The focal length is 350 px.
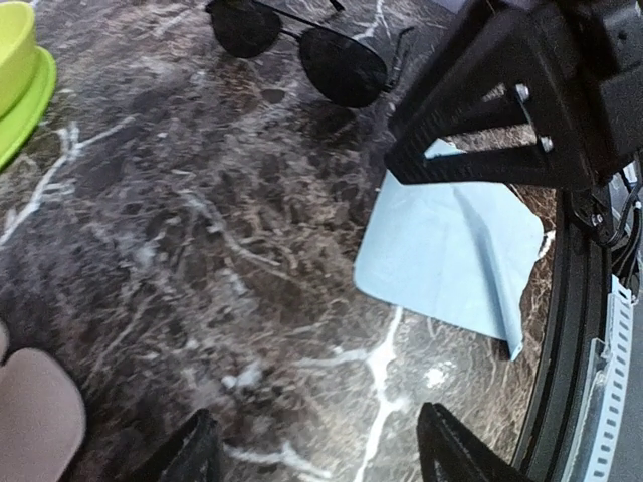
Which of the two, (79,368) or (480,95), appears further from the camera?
(79,368)

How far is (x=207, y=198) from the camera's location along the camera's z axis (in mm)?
182

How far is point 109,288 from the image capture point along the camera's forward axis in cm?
15.2

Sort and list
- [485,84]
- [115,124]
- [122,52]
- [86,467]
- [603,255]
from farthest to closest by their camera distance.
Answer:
[603,255] > [122,52] > [115,124] > [86,467] > [485,84]

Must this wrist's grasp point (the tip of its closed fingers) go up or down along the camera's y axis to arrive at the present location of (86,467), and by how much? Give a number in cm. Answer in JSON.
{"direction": "down", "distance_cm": 5.5}

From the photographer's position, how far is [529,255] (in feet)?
0.70

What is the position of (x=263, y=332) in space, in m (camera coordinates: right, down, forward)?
(-0.024, 0.044, 0.162)

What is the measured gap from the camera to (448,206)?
0.701ft

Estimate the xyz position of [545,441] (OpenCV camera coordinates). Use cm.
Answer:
(15.4, 13.2, 16.6)

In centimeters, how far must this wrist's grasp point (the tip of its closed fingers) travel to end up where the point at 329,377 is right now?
6.9

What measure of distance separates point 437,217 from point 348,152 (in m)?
0.07

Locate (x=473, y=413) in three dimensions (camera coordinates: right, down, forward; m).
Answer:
(0.092, 0.098, 0.166)

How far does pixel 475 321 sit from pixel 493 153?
0.11m

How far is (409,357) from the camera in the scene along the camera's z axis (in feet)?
0.56

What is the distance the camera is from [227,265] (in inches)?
6.71

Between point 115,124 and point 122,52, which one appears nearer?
point 115,124

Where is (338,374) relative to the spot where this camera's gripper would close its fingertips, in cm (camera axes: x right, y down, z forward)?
(1.0, 1.1, 6.9)

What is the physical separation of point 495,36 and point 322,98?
0.525 feet

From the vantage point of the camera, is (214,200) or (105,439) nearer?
(105,439)

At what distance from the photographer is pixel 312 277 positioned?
0.18 m

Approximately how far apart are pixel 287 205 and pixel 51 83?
0.605 ft

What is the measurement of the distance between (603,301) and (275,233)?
277 mm

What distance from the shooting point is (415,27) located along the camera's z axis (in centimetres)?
29.9

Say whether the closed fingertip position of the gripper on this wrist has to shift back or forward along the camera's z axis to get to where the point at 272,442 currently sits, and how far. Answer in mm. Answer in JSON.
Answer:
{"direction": "forward", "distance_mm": 51}

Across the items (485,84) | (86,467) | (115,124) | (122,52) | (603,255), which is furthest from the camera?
(603,255)

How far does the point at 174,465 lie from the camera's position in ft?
0.20
